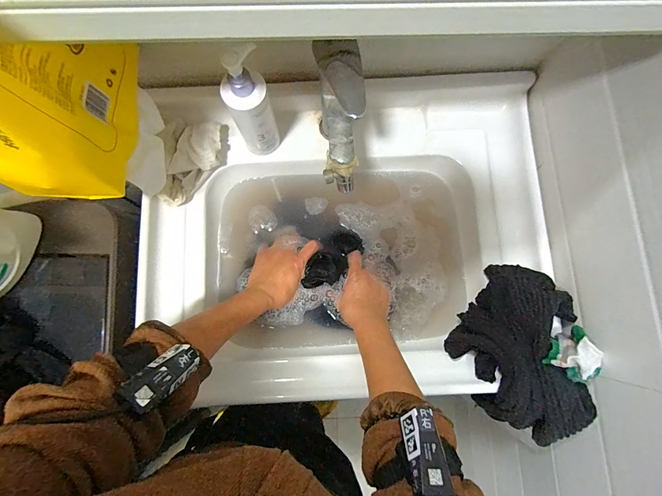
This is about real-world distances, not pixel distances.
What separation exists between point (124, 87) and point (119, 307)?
287 mm

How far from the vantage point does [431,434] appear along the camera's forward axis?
0.954 feet

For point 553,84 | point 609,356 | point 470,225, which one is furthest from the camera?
point 470,225

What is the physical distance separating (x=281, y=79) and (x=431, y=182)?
0.292 m

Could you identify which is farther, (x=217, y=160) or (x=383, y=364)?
(x=217, y=160)

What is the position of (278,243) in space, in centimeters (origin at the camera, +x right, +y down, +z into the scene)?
(-8.8, -0.7, 54.8)

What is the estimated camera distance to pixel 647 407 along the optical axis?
0.333 metres

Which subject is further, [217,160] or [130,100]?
[217,160]

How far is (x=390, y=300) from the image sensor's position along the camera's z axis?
20.67 inches

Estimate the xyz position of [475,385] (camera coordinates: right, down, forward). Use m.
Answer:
(0.200, 0.190, 0.451)

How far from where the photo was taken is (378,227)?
55.1cm

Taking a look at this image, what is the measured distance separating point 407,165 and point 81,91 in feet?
1.451

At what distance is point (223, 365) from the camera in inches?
18.29

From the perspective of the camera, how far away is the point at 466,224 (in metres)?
0.548

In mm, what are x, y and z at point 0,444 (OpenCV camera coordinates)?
(-231, 137, 228)

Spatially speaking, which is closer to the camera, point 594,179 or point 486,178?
point 594,179

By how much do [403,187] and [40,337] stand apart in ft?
1.886

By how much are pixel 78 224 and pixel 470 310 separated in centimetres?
58.2

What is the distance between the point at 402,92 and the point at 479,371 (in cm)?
43.9

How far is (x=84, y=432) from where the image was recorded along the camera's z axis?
0.249m

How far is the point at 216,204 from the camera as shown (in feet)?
1.777

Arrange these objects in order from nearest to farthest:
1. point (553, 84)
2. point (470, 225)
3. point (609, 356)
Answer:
point (609, 356) < point (553, 84) < point (470, 225)

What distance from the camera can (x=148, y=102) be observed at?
1.402ft
